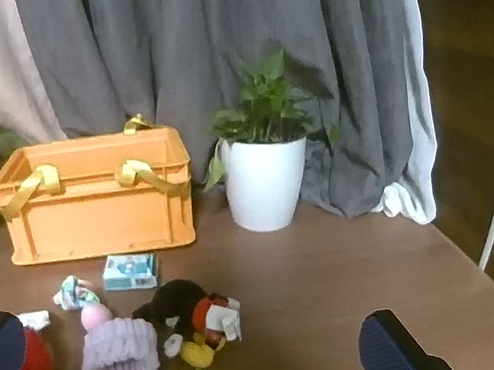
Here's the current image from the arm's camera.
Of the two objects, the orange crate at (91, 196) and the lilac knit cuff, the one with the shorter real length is the lilac knit cuff.
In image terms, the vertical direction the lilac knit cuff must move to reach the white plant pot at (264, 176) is up.
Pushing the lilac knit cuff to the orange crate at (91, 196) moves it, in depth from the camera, farther
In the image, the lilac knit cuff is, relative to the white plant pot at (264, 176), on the left.
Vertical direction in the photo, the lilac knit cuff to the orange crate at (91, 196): up.
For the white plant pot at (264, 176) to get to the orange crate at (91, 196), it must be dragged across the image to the left.
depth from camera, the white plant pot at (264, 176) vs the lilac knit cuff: farther
